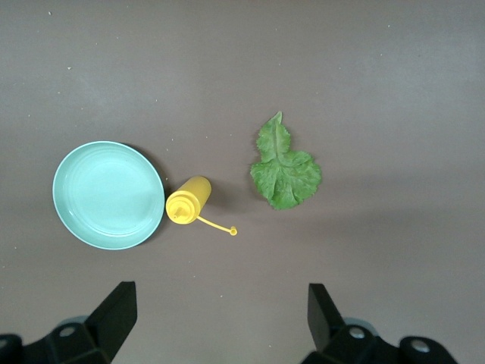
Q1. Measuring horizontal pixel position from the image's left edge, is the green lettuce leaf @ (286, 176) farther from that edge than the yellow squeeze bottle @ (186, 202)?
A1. yes

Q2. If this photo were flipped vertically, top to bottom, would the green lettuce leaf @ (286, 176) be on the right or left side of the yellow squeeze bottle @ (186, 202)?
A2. right

